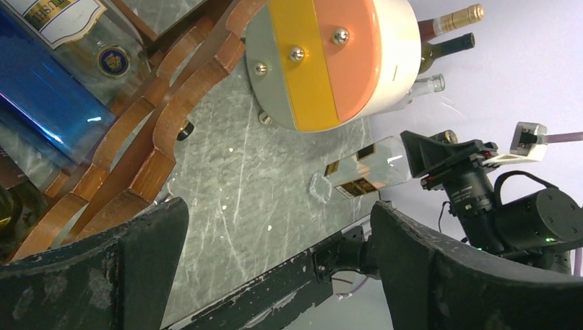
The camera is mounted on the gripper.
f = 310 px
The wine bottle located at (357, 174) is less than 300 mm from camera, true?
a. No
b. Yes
a
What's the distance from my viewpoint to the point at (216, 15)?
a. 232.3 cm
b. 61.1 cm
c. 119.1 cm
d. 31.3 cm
d
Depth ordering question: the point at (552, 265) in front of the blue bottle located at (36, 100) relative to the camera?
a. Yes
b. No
b
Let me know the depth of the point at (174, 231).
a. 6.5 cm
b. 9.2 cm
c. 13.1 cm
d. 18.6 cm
c
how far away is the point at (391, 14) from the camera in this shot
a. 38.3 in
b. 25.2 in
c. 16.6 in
c
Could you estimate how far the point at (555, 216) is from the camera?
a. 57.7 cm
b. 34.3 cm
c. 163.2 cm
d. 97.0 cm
b
